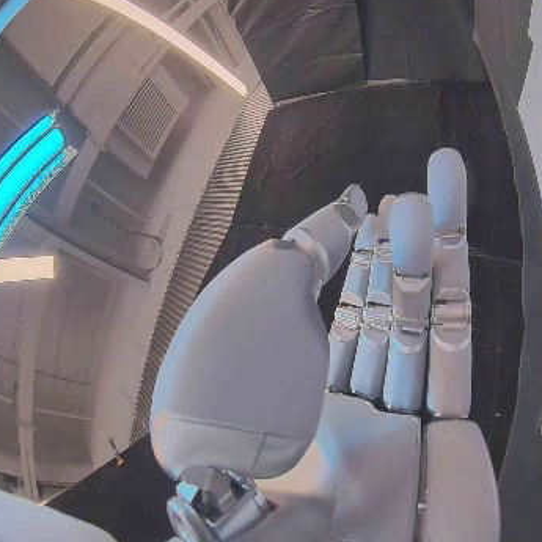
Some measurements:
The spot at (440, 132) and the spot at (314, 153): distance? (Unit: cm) Just about 62.7 cm.
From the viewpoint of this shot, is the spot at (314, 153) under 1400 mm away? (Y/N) Y
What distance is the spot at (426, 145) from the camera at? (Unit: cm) I'd say 69.8 cm.
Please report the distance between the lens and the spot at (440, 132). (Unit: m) Roughly 0.675 m.
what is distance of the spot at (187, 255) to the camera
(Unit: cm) Roughly 149.2 cm.
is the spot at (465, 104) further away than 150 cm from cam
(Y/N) N
